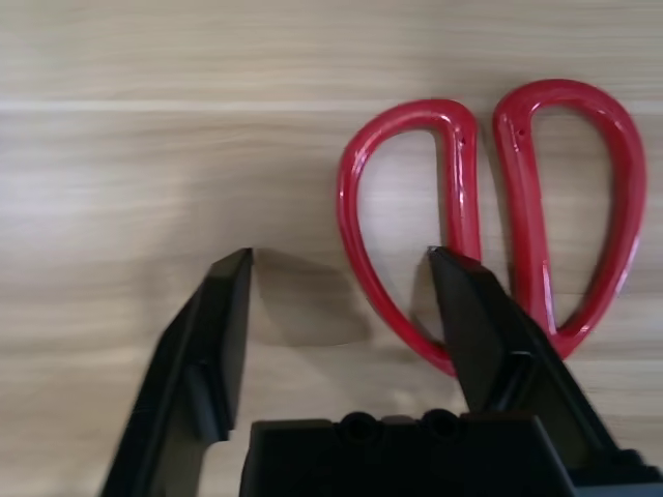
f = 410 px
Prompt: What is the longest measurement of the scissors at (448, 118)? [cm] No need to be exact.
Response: 8 cm

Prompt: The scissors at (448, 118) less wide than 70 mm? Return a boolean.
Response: True

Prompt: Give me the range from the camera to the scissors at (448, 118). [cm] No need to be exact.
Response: 13 cm

